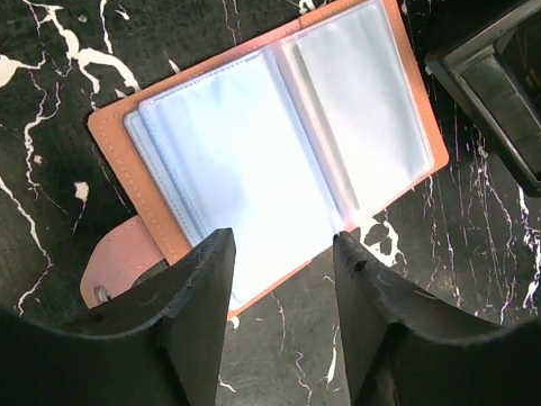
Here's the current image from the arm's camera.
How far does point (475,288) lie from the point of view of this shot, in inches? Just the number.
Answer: 11.2
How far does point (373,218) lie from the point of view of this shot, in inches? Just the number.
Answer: 9.3
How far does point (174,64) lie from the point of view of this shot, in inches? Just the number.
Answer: 6.9
